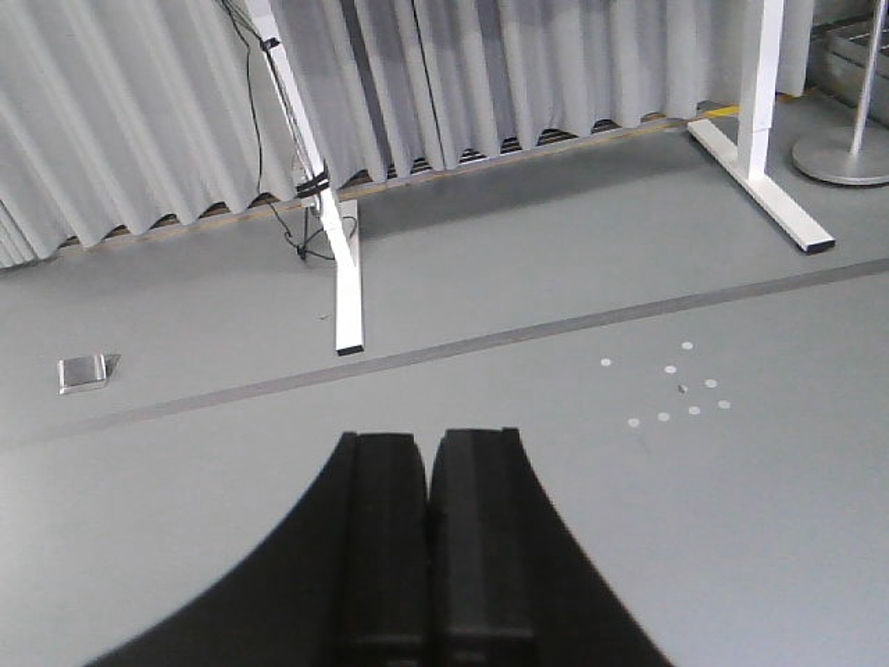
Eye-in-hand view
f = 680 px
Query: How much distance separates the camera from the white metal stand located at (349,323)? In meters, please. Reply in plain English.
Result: The white metal stand located at (349,323) is at a depth of 1.601 meters.
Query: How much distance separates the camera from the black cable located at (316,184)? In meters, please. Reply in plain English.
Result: From where the picture was taken, the black cable located at (316,184) is about 1.605 meters away.
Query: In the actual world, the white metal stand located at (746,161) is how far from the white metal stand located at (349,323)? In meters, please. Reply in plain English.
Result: Straight-line distance, the white metal stand located at (746,161) to the white metal stand located at (349,323): 1.062 meters.
